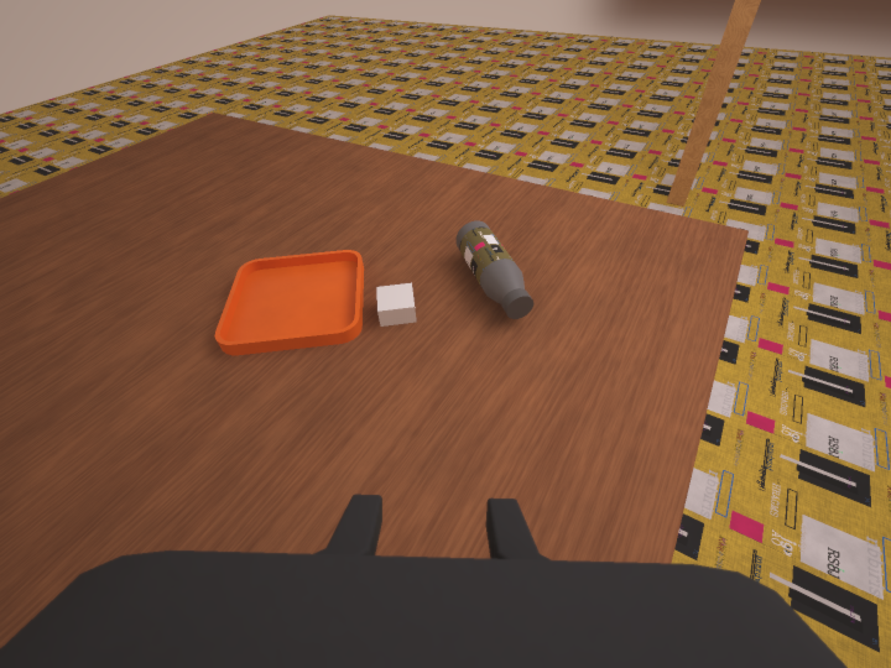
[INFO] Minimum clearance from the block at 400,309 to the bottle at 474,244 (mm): 71
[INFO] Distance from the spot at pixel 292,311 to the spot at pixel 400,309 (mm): 128
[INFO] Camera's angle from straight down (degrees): 45
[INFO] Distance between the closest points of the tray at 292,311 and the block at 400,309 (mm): 19
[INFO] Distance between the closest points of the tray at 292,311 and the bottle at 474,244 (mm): 116
